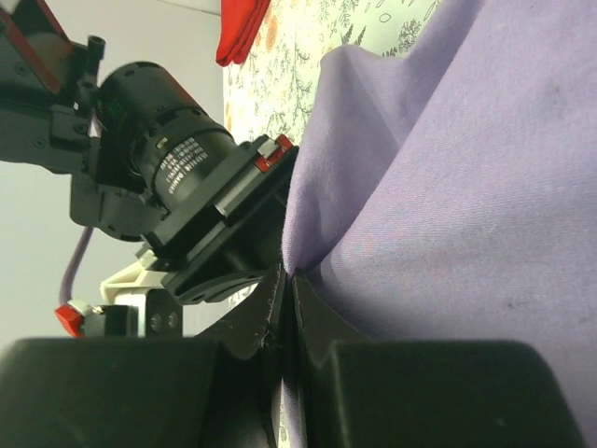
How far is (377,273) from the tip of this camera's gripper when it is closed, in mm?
37

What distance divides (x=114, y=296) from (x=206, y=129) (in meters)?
0.111

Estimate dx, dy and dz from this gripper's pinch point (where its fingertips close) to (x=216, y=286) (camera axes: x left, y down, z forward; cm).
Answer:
(3.7, 1.2, 3.9)

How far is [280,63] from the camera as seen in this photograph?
1.290 feet

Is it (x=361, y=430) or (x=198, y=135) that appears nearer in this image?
(x=361, y=430)

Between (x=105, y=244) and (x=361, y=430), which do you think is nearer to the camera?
(x=361, y=430)

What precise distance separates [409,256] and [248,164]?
83mm

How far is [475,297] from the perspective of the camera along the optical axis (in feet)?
0.434

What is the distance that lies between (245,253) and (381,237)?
0.067 metres

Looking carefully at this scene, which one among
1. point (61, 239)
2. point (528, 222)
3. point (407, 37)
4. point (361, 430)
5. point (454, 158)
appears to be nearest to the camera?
point (361, 430)

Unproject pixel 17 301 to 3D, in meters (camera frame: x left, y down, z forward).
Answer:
(0.344, 0.094, 0.454)

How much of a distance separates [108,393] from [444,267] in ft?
0.430

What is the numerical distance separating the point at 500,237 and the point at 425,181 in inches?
1.47

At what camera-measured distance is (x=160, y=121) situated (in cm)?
20.5

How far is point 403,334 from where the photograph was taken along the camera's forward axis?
14.7 cm

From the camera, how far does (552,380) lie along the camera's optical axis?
0.031 metres

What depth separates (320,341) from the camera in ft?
0.244

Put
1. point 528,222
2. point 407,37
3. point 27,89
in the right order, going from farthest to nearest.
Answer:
point 407,37
point 27,89
point 528,222

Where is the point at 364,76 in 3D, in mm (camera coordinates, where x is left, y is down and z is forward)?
(-34, -70, 170)

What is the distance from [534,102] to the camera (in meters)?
0.121

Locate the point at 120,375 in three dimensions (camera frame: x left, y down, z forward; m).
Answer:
(0.015, 0.013, 0.031)

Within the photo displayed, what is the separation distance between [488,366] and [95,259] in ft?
1.825

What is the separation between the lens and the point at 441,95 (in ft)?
0.491

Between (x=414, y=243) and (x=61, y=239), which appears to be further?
(x=61, y=239)

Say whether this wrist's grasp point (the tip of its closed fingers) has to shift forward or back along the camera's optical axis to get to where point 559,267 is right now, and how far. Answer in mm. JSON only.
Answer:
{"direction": "back", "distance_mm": 38}

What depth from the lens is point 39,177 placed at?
505mm

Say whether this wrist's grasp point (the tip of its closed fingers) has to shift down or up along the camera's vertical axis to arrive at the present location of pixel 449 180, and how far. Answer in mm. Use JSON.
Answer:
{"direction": "up", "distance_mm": 36}
